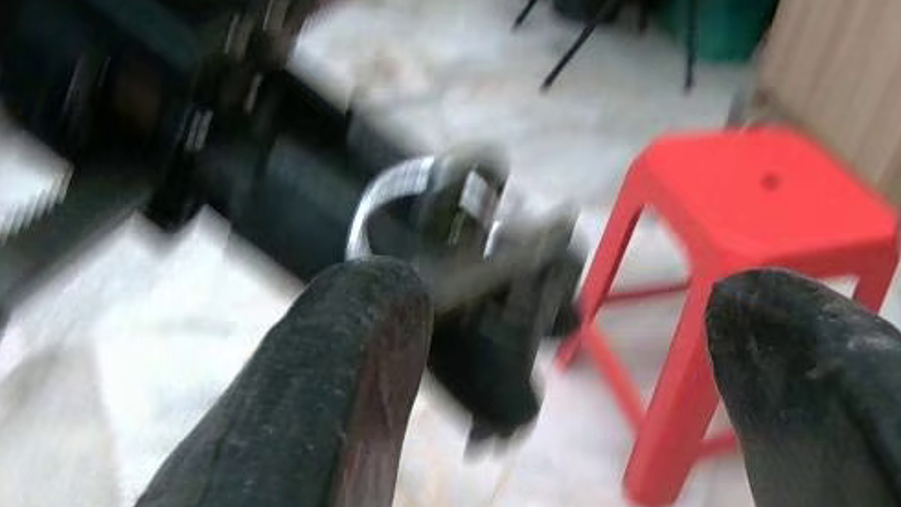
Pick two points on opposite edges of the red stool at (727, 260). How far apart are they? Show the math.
True size ≈ 42.1 cm
Endpoints: (607, 377), (833, 159)
Size in the image = √((833 - 607)² + (377 - 159)²) = 314 px
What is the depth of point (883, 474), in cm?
6.1
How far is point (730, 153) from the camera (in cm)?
94.3
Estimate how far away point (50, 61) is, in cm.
11.6
